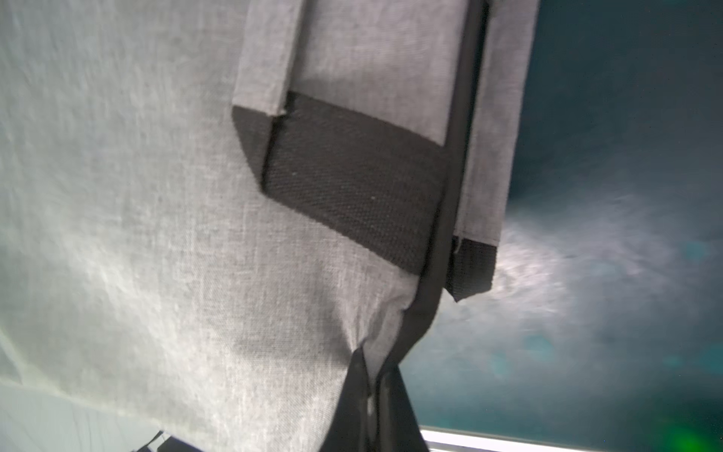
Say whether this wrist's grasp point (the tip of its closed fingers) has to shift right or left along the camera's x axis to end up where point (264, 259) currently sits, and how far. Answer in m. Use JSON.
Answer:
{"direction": "left", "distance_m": 0.035}

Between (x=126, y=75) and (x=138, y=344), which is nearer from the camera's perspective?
(x=126, y=75)

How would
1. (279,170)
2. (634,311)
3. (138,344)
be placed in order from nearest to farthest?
(279,170)
(138,344)
(634,311)

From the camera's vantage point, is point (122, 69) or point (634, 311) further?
point (634, 311)

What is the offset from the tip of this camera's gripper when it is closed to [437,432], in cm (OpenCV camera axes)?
(6.0, 11.4, 11.7)

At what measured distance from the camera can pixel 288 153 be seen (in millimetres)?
76

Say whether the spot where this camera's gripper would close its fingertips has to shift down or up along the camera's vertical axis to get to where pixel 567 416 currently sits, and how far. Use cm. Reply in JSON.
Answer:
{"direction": "down", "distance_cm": 6.4}

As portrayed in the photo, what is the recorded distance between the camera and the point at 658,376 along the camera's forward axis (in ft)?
0.439

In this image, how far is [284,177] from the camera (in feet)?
0.249

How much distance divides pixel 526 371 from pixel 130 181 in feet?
0.745

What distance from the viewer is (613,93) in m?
0.116

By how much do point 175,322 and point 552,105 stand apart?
19.0cm

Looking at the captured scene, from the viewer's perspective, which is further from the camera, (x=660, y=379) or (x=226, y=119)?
(x=660, y=379)

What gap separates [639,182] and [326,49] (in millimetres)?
151

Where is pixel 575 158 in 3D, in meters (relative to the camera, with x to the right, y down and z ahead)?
(0.106, -0.030, 0.127)

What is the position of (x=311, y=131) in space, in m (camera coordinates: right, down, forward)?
(-0.016, -0.025, 0.076)

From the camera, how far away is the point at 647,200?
11.9 cm

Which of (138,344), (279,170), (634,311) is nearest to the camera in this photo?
(279,170)

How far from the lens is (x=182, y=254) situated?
3.43 inches

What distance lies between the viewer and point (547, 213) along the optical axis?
139 mm

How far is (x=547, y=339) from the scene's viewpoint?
154mm

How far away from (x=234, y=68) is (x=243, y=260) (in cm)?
5.7

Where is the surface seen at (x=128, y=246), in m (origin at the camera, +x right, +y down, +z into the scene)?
(-0.084, 0.008, 0.090)

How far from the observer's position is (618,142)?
0.119m

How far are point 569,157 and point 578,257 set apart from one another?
0.051 meters

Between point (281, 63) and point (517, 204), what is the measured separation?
136 millimetres

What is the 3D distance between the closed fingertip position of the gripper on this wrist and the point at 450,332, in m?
0.112
